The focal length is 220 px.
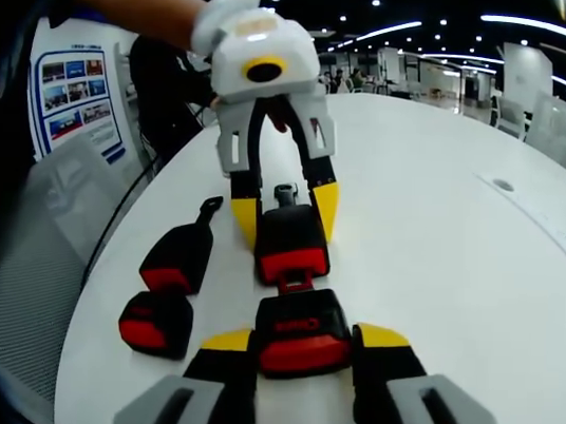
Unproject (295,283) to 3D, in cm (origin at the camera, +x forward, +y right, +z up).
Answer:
(14.4, 0.8, -4.8)

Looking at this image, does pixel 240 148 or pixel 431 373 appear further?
pixel 240 148

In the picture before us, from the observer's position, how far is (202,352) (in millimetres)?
74

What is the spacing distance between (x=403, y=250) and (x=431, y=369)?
0.330 ft

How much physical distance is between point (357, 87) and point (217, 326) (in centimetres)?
603.0

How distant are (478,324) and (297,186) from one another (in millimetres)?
241

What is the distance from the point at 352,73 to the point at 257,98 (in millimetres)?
6316

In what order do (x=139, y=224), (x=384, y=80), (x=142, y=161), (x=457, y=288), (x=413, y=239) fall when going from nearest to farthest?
(x=457, y=288) → (x=413, y=239) → (x=139, y=224) → (x=142, y=161) → (x=384, y=80)

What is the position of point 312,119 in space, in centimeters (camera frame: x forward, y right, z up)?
(16.4, 2.2, 7.3)

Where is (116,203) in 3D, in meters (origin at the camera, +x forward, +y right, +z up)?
(0.327, -0.307, 0.023)

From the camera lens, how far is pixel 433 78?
13.390 ft

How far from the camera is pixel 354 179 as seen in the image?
0.273 m

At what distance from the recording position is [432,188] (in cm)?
23.3

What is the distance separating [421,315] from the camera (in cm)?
11.1

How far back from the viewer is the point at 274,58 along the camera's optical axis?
0.107m

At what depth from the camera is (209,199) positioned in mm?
279

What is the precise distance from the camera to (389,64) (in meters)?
4.518

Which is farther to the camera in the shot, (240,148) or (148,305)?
(240,148)

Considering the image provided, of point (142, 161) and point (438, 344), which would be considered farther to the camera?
point (142, 161)

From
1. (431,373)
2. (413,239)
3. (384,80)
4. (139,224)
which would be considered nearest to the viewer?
(431,373)

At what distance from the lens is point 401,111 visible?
0.708 m

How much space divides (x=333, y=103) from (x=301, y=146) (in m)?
0.922

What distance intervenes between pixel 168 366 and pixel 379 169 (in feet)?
1.069
